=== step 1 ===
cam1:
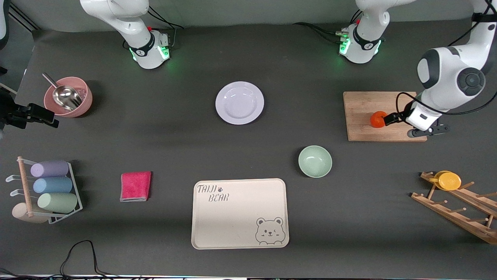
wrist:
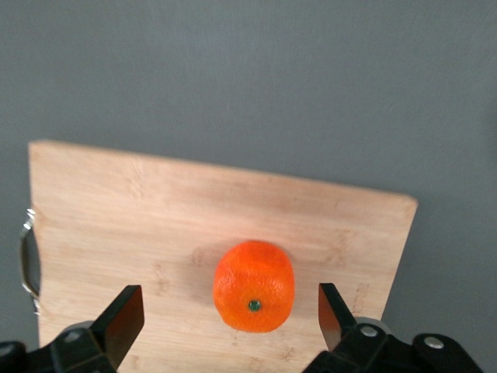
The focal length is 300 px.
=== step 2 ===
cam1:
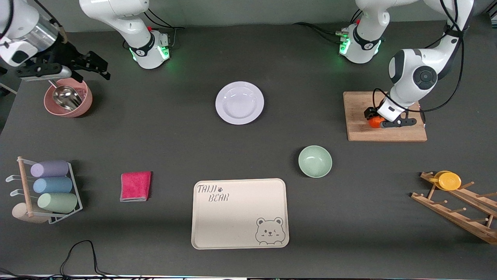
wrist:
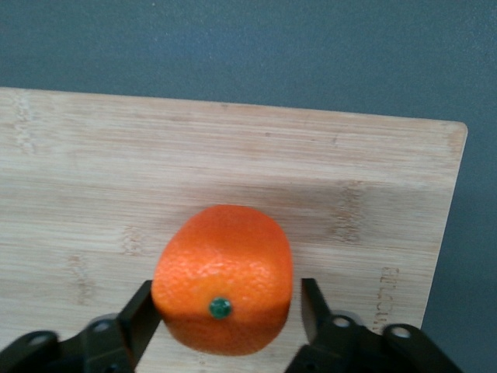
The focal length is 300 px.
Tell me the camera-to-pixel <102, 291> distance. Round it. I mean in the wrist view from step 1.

29 cm

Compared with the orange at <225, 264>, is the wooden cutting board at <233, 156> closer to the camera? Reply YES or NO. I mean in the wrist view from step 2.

NO

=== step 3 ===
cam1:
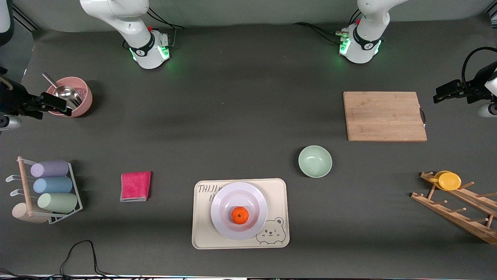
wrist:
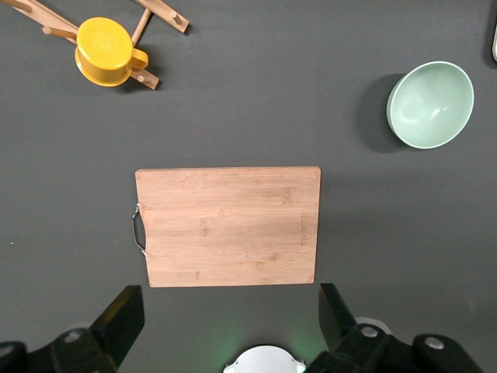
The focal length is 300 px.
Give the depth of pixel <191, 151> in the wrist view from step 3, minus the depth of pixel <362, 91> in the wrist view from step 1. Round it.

29 cm

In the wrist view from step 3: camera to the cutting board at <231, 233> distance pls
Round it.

57 cm

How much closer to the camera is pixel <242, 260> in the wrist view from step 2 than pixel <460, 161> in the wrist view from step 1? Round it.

14 cm

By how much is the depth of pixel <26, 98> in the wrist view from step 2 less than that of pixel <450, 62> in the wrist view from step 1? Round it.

8 cm

